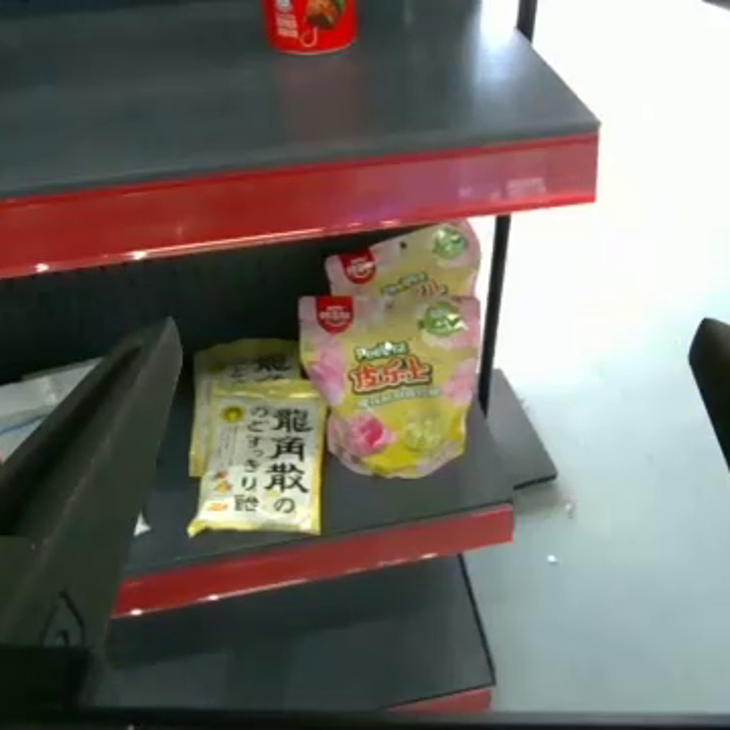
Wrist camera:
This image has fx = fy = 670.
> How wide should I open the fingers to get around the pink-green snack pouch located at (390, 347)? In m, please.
0.159m
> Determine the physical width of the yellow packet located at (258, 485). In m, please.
0.122m
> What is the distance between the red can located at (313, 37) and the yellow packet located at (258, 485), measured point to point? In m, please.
0.434m
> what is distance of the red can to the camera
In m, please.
0.467m
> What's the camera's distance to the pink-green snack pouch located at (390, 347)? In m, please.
0.646m
